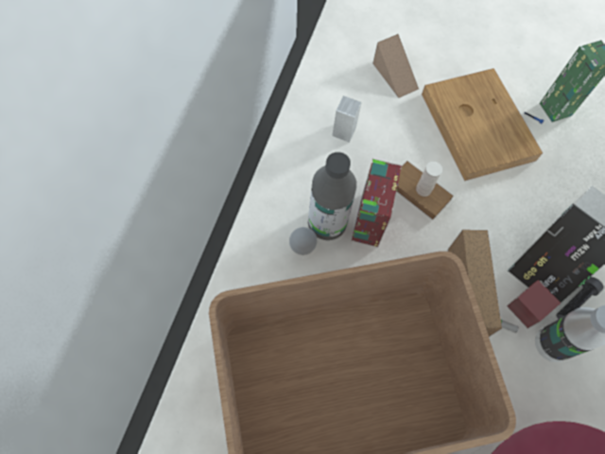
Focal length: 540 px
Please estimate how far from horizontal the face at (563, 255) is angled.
59 degrees
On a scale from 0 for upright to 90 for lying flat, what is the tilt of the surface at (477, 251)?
90 degrees
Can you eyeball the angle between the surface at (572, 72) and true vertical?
0 degrees
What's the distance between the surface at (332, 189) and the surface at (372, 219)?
0.081 m
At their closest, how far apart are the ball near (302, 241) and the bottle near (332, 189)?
0.005 m
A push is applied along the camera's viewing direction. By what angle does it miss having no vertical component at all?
66 degrees
